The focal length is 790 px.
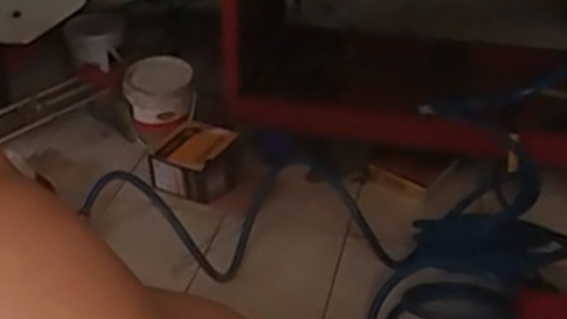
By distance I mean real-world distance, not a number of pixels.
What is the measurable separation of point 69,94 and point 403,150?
0.61m

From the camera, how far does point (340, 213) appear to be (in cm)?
121.0

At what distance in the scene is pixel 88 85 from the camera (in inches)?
55.75

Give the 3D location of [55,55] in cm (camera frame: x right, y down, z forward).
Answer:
(-42.3, -19.3, 144.3)

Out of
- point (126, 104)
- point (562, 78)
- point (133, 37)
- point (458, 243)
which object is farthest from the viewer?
point (133, 37)

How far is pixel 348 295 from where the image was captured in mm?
1124

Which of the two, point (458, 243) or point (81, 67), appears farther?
point (81, 67)

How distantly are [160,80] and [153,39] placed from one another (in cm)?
43.0

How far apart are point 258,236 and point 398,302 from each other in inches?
10.85

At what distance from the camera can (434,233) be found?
1101 mm

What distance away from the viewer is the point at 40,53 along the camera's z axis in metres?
1.45

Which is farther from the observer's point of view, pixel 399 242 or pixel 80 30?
pixel 80 30

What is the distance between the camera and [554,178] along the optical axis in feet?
4.21

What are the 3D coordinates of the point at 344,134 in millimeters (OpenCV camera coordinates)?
(102, -42, 1341)

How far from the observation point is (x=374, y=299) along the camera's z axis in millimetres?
1108

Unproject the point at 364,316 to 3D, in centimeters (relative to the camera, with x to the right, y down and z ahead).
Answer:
(10.8, 21.0, 107.9)

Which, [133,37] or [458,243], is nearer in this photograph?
[458,243]

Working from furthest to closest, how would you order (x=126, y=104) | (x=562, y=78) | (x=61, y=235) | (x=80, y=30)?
(x=80, y=30) > (x=126, y=104) > (x=562, y=78) > (x=61, y=235)

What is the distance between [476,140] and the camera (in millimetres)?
1239

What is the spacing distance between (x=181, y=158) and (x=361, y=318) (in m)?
0.38

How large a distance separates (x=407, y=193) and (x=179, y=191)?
358mm

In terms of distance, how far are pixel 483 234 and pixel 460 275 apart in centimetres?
6.2

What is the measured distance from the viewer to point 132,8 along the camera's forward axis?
67.74 inches
